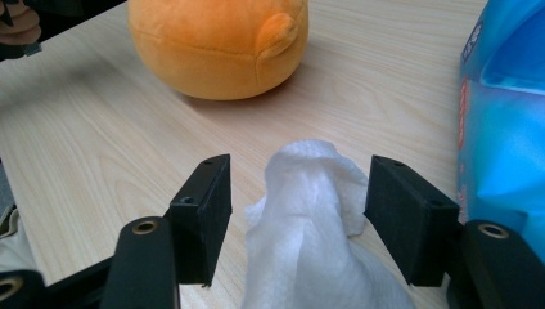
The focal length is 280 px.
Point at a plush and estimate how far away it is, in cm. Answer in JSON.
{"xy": [220, 48], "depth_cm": 18.9}
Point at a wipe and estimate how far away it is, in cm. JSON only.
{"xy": [307, 273], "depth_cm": 11.6}
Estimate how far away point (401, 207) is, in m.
0.080
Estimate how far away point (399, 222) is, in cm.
8.1
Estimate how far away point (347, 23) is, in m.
0.300
